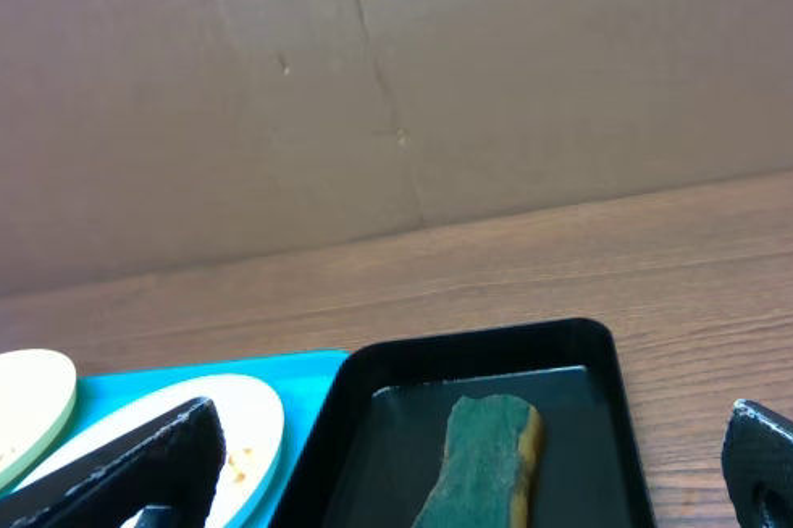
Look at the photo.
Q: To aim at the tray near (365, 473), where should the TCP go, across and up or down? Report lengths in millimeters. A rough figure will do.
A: 66 millimetres to the left, then 197 millimetres down
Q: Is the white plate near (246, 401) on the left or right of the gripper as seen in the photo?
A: left
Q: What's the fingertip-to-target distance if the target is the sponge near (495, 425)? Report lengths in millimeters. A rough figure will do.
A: about 217 millimetres
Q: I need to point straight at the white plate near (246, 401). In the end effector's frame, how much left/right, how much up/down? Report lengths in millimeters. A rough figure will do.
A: 167 millimetres to the left, then 200 millimetres down
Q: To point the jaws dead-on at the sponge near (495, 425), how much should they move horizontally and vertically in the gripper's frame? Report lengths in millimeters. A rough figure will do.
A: 13 millimetres to the right, then 151 millimetres down
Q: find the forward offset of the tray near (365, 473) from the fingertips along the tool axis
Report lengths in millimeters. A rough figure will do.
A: about 160 millimetres
